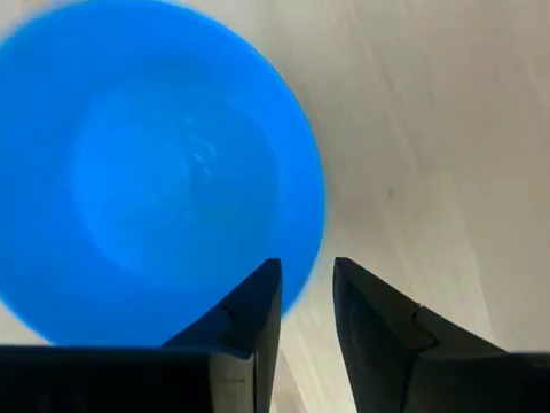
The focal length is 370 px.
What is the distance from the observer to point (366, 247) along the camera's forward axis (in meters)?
0.17

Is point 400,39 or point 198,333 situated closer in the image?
point 198,333

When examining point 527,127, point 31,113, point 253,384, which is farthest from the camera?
point 527,127

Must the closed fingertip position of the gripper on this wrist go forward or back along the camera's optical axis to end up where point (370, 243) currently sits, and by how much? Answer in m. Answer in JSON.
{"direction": "forward", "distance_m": 0.064}

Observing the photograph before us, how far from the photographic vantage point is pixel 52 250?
15.2 centimetres

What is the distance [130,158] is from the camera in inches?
6.36

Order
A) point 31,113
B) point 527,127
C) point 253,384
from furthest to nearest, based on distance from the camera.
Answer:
1. point 527,127
2. point 31,113
3. point 253,384

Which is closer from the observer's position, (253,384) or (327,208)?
(253,384)

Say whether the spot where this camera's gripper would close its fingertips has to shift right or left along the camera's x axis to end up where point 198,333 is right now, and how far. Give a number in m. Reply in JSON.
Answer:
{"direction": "left", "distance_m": 0.023}

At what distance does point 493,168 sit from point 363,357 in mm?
125

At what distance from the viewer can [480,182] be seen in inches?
6.51

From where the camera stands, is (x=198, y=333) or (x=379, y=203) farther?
(x=379, y=203)

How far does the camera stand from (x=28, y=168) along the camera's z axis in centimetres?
14.4

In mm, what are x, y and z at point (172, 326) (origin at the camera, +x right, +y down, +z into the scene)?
(-44, 51, 156)

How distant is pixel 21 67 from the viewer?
0.12 metres

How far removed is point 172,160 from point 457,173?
12.6 centimetres

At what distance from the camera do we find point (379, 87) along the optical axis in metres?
0.16

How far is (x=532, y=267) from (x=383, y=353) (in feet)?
0.46

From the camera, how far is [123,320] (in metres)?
0.15

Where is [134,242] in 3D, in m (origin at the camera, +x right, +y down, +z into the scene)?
(-0.064, 0.017, 0.169)

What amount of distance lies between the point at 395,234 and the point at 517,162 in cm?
6.1

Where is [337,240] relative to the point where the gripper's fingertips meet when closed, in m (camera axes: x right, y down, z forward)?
(0.019, -0.004, 0.064)

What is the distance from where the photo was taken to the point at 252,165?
0.518ft

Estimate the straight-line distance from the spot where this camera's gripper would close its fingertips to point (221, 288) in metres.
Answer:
0.07

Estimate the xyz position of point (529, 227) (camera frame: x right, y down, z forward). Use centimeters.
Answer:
(11.6, 1.0, 16.7)

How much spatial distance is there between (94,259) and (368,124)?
135 mm

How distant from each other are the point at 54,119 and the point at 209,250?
82 mm
